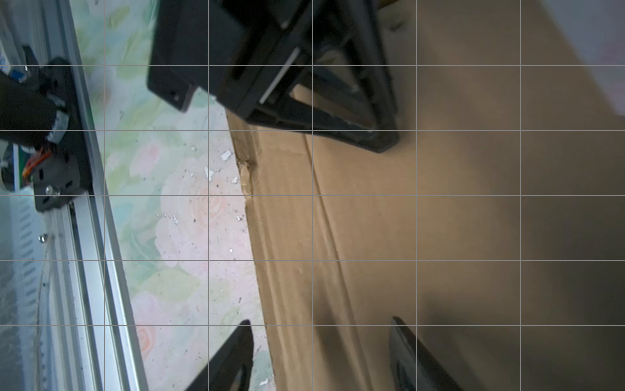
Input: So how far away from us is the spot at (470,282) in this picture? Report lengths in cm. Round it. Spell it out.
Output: Eleven centimetres
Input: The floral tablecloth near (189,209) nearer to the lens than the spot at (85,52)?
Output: Yes
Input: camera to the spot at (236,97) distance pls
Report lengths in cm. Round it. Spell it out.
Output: Nine centimetres
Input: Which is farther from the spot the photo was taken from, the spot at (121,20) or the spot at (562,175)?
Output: The spot at (121,20)
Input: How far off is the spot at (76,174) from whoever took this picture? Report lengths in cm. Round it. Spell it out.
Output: Twenty-five centimetres
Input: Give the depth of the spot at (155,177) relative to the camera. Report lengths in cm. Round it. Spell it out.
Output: Twenty-four centimetres
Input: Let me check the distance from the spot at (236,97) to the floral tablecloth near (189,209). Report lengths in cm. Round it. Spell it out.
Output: Seventeen centimetres
